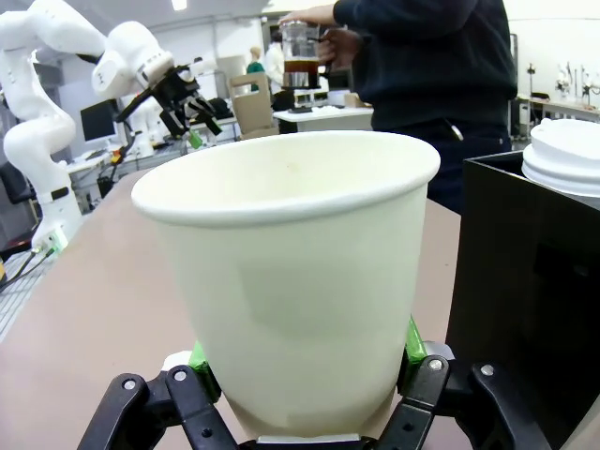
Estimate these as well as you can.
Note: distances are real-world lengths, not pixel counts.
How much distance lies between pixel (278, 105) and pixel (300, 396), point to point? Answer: ~4431 mm
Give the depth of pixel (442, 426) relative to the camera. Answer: The depth is 168 mm.
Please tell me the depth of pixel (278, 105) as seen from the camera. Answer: About 4181 mm from the camera.
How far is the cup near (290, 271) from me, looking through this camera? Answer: Its depth is about 68 mm.
